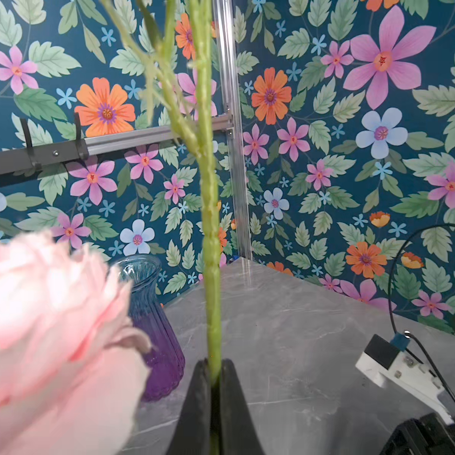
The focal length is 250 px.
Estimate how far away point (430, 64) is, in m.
0.421
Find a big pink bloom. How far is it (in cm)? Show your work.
Location: (384, 67)
Endpoints: (350, 47), (416, 66)
Span in pixels = sqrt((416 - 350)^2 + (66 - 47)^2) = 69 px
Actual span ≈ 11.9 cm
Distance from the camera = focal length * actual span / span in pixels = 250 * 11.9 / 69 = 43.1 cm
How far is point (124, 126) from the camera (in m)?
0.542
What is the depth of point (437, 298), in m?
0.532
